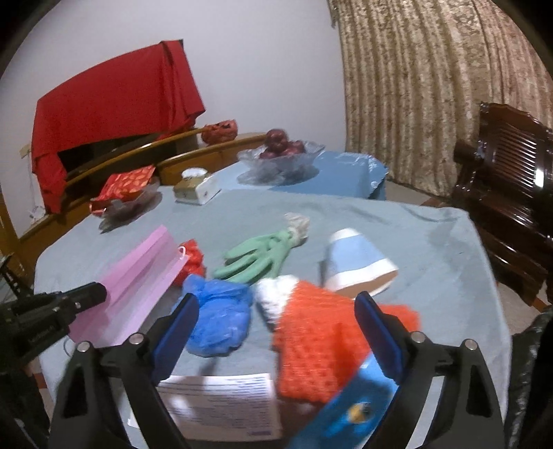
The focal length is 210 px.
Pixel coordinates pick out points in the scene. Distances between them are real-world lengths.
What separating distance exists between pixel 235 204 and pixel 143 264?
318 mm

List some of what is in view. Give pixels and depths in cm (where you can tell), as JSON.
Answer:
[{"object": "dark wooden chair", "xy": [508, 180]}, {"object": "grey tablecloth", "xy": [415, 242], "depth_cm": 28.5}, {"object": "white printed box", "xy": [225, 401], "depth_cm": 11.5}, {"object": "green glove", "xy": [259, 256], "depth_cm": 28.6}, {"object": "red packet", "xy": [124, 193], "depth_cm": 48.7}, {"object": "glass fruit bowl", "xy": [280, 160]}]

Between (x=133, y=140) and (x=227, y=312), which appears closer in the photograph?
(x=227, y=312)

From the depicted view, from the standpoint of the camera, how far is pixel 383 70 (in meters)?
1.443

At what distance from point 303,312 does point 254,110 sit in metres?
1.868

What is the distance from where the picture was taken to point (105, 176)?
90.5cm

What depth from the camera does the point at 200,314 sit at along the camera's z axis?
0.182 meters

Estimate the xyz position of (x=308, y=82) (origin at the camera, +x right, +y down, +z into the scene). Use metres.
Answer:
(0.326, -1.562, 1.737)

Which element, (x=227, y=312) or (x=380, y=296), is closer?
(x=227, y=312)

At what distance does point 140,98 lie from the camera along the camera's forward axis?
2.889ft

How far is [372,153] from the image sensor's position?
81.20 inches

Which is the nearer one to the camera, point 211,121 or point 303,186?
point 303,186

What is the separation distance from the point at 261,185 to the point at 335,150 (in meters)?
2.031

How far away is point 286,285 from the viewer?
211 mm

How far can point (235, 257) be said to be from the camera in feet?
0.973

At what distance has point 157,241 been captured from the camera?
0.223 meters

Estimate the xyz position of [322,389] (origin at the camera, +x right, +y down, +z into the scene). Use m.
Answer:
(0.032, 0.105, 0.115)

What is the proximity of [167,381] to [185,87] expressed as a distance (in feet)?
4.622
